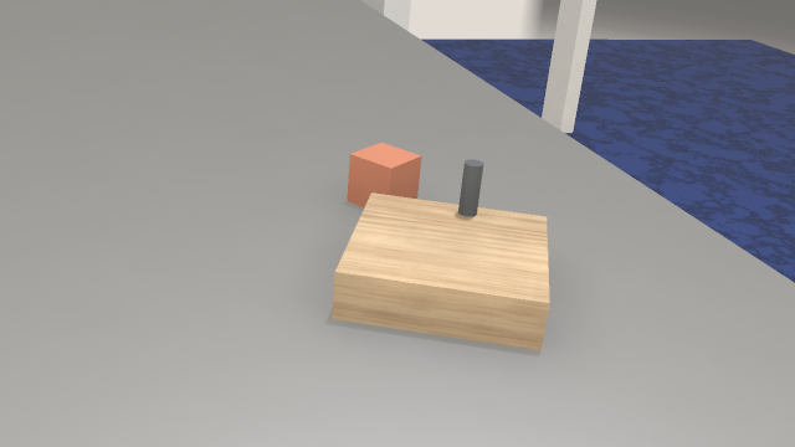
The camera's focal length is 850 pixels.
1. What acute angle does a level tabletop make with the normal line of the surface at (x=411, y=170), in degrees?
0°
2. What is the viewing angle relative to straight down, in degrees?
65°
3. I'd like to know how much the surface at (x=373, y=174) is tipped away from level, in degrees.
90°
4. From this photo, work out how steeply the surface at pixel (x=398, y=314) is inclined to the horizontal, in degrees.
90°
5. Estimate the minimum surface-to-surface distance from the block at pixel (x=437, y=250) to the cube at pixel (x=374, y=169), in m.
0.029 m
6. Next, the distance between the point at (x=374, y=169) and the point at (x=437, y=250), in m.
0.113 m
